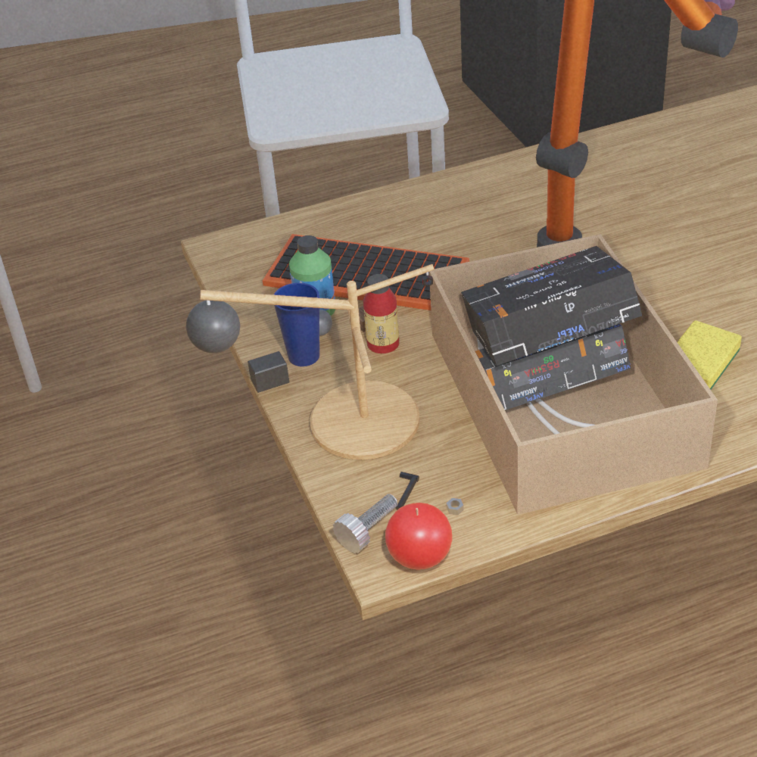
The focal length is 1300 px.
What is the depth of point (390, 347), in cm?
189.6
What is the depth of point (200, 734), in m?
2.200
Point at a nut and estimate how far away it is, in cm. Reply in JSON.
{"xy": [455, 509], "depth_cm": 164.3}
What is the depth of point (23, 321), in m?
3.109
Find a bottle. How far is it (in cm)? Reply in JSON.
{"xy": [381, 317], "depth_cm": 185.6}
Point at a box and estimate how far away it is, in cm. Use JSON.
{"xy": [551, 304], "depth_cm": 163.5}
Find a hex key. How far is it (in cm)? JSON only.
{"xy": [409, 487], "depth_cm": 168.0}
